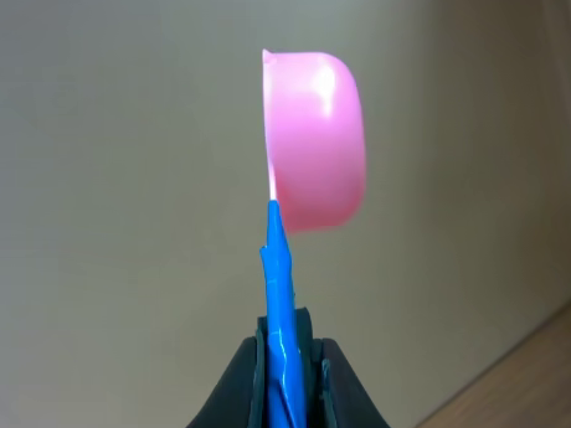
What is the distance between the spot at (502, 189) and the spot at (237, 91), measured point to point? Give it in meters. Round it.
Approx. 0.37 m

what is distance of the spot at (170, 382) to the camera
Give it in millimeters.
Approx. 445 mm

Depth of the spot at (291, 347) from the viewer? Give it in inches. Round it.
Approx. 3 in

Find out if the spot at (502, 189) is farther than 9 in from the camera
Yes

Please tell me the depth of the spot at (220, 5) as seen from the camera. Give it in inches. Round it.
Approx. 14 in

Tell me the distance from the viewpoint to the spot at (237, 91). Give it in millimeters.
Approx. 382 mm

